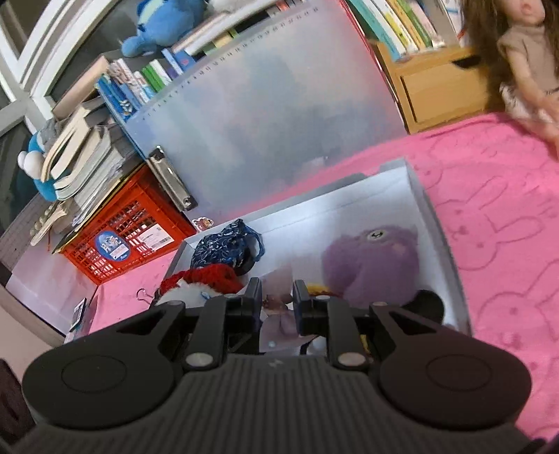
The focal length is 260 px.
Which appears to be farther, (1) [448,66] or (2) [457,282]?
(1) [448,66]

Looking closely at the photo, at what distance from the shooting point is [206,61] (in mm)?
263

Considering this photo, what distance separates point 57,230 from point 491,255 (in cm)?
73.2

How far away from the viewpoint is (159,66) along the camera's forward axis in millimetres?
283

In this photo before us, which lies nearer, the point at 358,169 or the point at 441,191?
the point at 441,191

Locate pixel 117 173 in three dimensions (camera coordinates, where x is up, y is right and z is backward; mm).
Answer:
(72, -229, -321)

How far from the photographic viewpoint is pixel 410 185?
0.744 ft

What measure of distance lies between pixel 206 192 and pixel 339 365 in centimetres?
32.5

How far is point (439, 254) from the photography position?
0.168m

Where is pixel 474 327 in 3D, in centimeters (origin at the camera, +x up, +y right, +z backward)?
(-6.8, 12.7, -12.1)

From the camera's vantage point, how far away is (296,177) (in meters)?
0.336

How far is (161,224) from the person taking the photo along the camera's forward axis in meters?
0.399

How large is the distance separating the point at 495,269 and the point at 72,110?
1.900ft

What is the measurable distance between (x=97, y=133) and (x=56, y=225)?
0.306 m

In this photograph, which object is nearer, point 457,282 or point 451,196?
point 457,282

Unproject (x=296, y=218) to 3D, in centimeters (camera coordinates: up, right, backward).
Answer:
(0.5, 2.1, -28.1)

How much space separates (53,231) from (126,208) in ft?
0.941

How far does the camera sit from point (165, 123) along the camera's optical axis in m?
0.304

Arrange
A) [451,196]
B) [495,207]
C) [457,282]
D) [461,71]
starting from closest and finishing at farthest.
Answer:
[457,282]
[495,207]
[451,196]
[461,71]

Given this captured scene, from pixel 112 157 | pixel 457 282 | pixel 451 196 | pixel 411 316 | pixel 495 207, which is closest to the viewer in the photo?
pixel 411 316

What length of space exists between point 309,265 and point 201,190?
19.4cm

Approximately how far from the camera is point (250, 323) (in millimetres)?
92

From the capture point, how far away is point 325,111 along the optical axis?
0.289 meters
